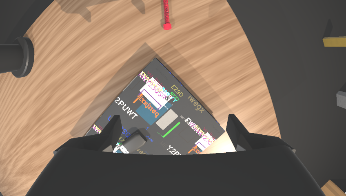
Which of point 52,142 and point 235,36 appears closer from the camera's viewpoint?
point 235,36

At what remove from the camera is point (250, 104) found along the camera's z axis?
0.837 feet

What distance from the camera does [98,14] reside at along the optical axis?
21.5cm

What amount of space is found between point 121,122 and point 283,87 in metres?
1.161

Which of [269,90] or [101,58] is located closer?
[101,58]

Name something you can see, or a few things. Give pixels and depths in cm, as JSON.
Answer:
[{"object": "bolt", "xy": [166, 16], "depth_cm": 21.2}, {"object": "plug", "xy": [133, 143], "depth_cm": 22.1}, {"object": "book", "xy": [161, 115], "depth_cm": 22.4}]

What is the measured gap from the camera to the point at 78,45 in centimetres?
22.5

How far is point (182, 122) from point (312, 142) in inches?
67.06

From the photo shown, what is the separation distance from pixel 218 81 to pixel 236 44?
0.069 m

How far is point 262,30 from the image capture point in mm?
863

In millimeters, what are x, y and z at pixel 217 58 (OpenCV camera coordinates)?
(72, -62, 237)

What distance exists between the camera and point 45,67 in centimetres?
23.1

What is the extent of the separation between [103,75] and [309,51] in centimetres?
144.9

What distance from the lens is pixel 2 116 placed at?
25.3 centimetres

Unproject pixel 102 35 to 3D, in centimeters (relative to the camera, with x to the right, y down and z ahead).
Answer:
(-11.6, -10.3, 22.4)

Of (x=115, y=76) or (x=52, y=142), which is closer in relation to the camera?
(x=115, y=76)

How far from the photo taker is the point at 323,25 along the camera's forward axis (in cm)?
83.1

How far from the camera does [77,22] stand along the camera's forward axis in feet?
0.709
